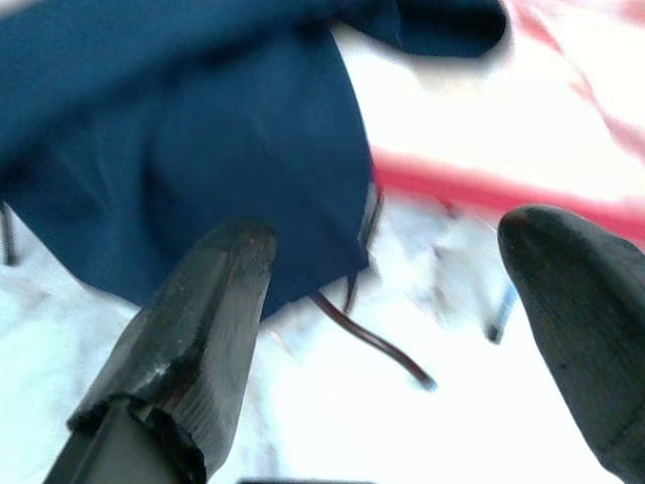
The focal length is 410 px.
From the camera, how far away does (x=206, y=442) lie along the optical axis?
0.062 meters

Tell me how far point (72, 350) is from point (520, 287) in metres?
0.947

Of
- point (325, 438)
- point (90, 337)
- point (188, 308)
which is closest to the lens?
point (188, 308)

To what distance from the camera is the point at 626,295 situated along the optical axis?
0.201 ft

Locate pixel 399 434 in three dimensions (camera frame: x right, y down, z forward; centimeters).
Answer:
(13.7, 34.5, 72.5)

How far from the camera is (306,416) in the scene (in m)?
0.744

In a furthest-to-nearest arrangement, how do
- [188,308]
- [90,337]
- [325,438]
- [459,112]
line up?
[90,337]
[325,438]
[459,112]
[188,308]

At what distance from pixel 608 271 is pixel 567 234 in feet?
0.045

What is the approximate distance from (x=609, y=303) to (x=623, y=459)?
0.080 feet

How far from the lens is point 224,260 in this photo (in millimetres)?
70

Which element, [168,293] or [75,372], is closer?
[168,293]

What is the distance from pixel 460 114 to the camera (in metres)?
0.162

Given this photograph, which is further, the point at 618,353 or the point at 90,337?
the point at 90,337

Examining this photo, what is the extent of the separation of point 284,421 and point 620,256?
29.78 inches

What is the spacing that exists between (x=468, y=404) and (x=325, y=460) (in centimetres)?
28.0

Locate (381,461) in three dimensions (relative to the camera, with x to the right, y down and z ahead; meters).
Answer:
(0.101, 0.380, 0.701)

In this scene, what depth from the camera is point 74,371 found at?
0.805m

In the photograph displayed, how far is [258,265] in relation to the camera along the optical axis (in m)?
0.085

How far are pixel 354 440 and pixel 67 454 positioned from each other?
747mm

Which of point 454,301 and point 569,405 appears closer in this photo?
point 569,405

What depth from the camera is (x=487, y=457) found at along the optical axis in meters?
0.703

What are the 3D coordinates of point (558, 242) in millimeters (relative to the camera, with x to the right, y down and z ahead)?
(46, 0, 78)

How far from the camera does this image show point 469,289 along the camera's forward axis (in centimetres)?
74.3
